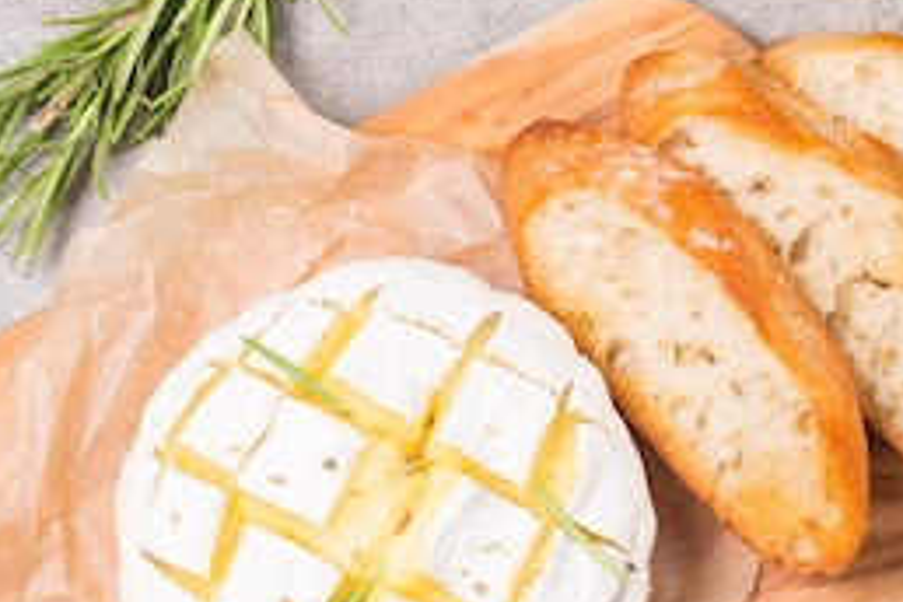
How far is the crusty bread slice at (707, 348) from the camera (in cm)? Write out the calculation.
Edges: (534, 122), (863, 544)
True size ≈ 11.3 cm
Size in the image = √((863 − 534)² + (544 − 122)²) = 535 px
Focal length ≈ 3430 px
Distance = focal length × true size / size in the image = 3430 × 11.3 / 535 = 72.4 cm
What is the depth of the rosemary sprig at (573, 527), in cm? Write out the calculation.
Edges: (531, 488), (625, 578)
True size ≈ 2.7 cm
Size in the image = √((625 − 531)² + (578 − 488)²) = 130 px
Distance = focal length × true size / size in the image = 3430 × 2.7 / 130 = 71.2 cm
